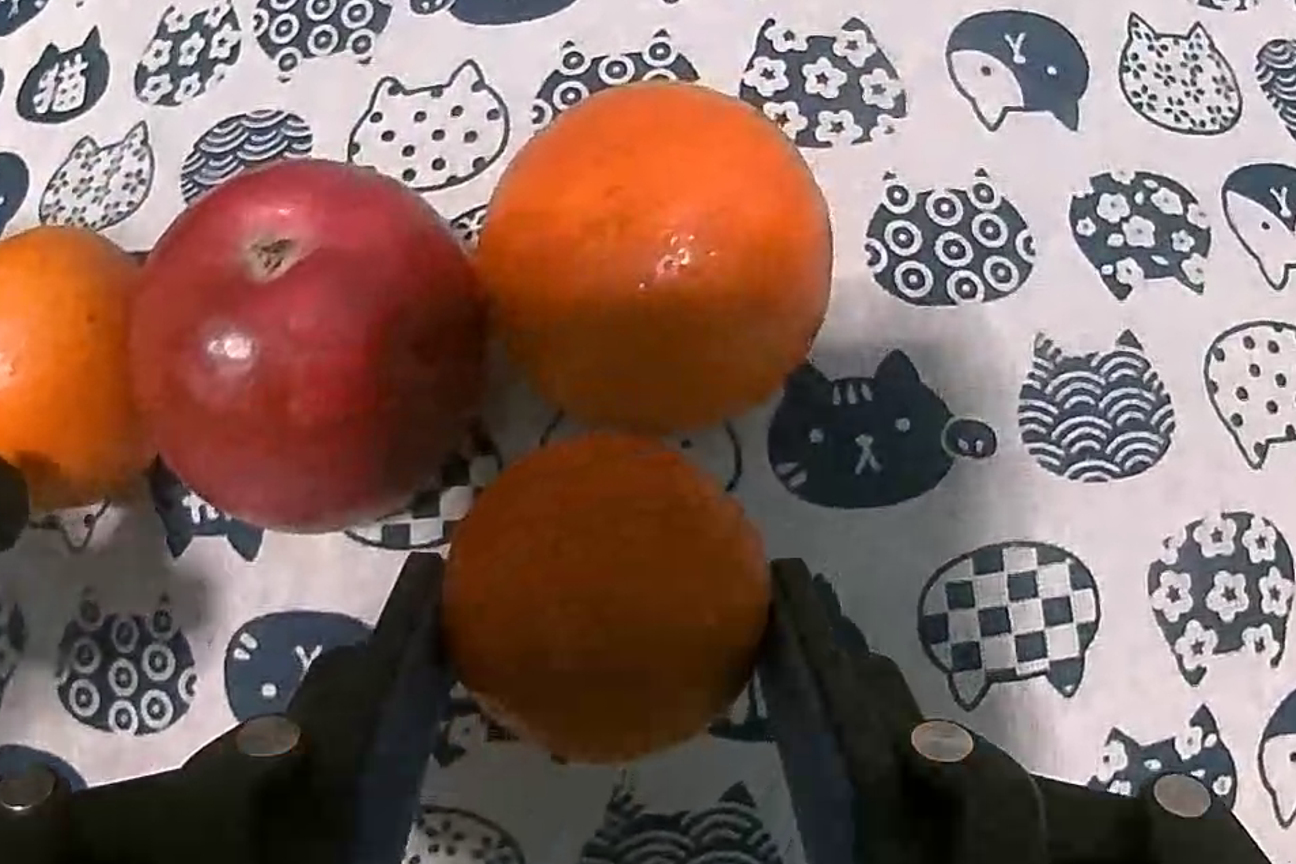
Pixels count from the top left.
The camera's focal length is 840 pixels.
[request] Looking at a transparency of this image from its reverse side, is the red apple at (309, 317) to the right or left?
[reply] Right
[request] If the red apple swapped spots with whatever lies at the centre of the frame, would the centre item head left or right?
[reply] Left
